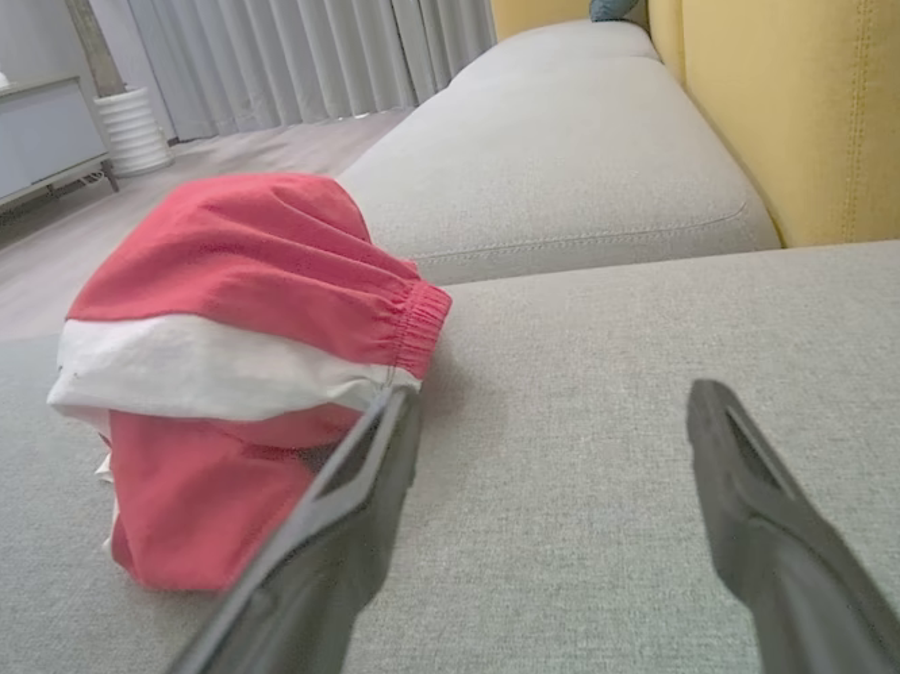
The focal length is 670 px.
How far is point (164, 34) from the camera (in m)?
3.604
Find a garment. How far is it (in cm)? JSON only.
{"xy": [252, 319], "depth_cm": 23.7}
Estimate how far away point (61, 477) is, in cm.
30.9
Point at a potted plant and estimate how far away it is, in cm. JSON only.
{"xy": [138, 150], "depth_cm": 313.2}
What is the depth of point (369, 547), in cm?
8.4
